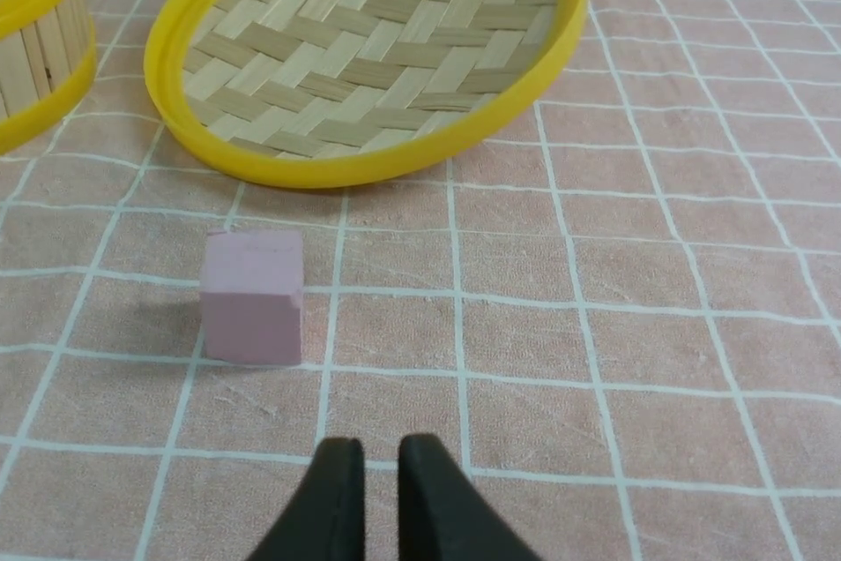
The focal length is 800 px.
Teleop here, how wide is the small pink-purple cube so I can set the jaws? [m] Tell me briefly.
Answer: 0.034 m or so.
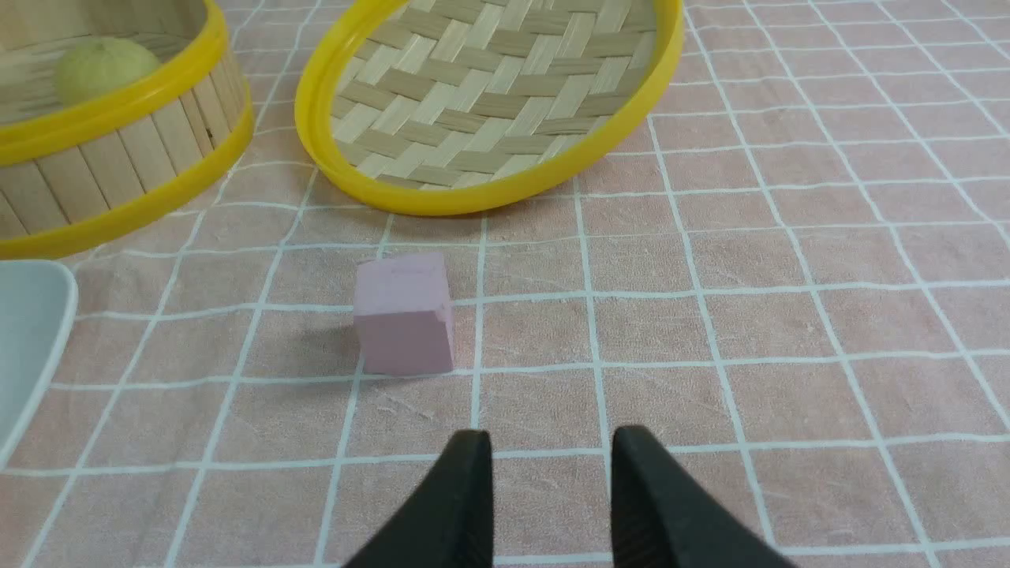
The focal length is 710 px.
Teleop here, how wide is the pink-purple cube so I can set the jaws? [m] Tell me briefly.
Answer: 0.037 m or so.
